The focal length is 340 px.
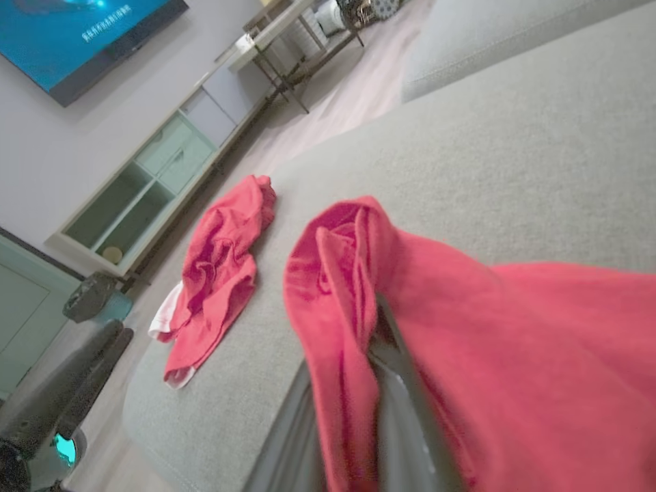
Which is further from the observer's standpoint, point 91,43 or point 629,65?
point 91,43

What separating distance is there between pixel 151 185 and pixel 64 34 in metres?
0.936

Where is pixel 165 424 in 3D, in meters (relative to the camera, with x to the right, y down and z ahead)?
(-0.169, 0.184, 0.346)

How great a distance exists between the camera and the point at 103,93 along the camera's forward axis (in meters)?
2.164

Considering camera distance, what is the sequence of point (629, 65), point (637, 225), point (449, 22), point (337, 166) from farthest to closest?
point (449, 22) > point (337, 166) > point (629, 65) > point (637, 225)

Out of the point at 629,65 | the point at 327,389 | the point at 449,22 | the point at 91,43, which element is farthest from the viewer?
the point at 91,43

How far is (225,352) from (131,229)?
208.9cm

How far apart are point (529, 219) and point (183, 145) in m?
2.321

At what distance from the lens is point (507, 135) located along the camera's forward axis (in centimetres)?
24.9

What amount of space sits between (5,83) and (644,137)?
2.597 m

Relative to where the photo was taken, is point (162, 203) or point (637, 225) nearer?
point (637, 225)

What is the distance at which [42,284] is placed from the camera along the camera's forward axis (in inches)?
91.93

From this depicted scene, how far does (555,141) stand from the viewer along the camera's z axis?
0.701 feet

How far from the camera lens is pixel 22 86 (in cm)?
189.5

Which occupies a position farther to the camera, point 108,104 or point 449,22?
point 108,104

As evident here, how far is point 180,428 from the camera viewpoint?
1.057 ft

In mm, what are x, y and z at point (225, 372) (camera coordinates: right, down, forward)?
(-95, 118, 314)

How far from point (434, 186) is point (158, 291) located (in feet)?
6.079

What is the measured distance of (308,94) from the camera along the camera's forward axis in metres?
2.472

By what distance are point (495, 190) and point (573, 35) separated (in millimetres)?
210

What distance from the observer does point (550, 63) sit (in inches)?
11.11

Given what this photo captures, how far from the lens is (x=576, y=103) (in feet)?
0.736

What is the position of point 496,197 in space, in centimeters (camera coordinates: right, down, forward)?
(11.1, -3.2, 21.7)
